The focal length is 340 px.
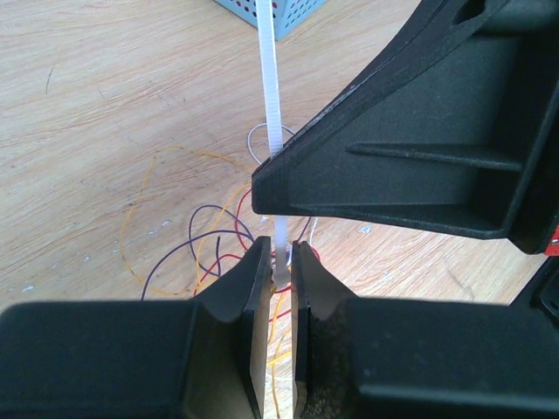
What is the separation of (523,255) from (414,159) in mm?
413

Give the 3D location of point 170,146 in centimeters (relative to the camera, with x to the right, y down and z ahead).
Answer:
(-12.6, -7.4, 39.3)

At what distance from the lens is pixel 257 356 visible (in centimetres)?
8.8

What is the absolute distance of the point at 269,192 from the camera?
0.376 ft

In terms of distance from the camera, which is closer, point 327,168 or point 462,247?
point 327,168

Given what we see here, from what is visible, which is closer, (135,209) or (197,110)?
(135,209)

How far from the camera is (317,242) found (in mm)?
377

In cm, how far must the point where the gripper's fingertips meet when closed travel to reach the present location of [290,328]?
20.9

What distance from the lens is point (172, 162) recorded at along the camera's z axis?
0.39 metres

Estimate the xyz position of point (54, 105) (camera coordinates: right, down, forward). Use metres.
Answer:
(-0.258, -0.120, 0.387)

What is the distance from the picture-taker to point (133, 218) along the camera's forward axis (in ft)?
1.15

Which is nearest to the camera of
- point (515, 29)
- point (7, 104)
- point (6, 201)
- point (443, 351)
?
point (443, 351)

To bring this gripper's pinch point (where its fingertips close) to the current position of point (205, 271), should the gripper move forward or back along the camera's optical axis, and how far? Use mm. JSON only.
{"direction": "forward", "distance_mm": 192}

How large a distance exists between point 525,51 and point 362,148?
5.1 centimetres

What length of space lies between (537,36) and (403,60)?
1.34 inches

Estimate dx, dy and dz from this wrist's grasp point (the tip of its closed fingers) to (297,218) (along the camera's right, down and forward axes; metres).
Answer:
(0.026, -0.009, 0.235)

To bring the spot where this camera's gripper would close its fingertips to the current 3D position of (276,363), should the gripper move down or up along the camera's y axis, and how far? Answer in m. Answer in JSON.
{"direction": "down", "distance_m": 0.125}

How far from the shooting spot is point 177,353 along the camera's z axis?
35 mm

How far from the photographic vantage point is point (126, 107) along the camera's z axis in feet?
1.32

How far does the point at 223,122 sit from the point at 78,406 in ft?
1.36

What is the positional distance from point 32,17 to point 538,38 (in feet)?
1.81

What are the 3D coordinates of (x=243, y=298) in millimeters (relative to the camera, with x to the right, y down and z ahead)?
(-9, 21, 82)

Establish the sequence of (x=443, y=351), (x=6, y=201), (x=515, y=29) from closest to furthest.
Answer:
(x=443, y=351)
(x=515, y=29)
(x=6, y=201)

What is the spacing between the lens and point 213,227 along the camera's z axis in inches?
14.27

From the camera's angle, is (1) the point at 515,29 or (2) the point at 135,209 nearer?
(1) the point at 515,29

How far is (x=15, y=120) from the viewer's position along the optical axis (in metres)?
0.37

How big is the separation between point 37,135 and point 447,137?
41.4 cm
